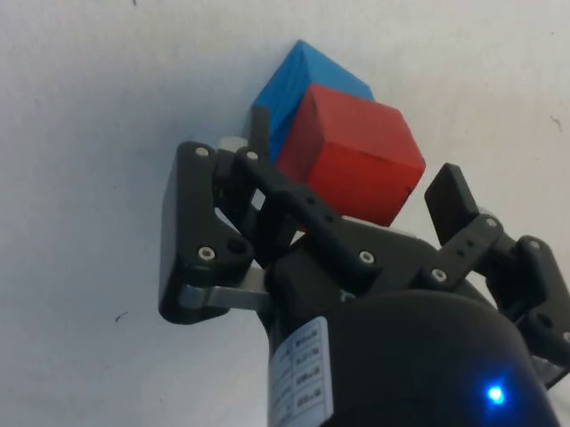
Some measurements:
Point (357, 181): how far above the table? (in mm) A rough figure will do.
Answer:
Around 110 millimeters
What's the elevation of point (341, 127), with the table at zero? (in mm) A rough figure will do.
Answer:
Around 92 millimeters
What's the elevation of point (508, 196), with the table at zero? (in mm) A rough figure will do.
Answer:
Around 0 millimeters
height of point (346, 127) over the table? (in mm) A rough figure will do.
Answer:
Around 91 millimeters
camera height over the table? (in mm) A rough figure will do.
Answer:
Around 279 millimeters
